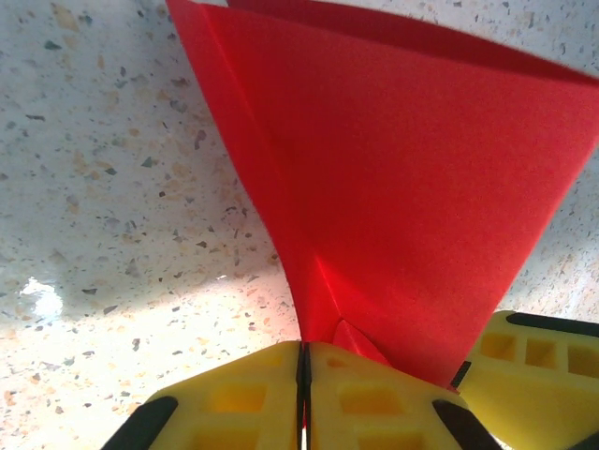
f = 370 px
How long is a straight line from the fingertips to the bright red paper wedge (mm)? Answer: roughly 57 millimeters
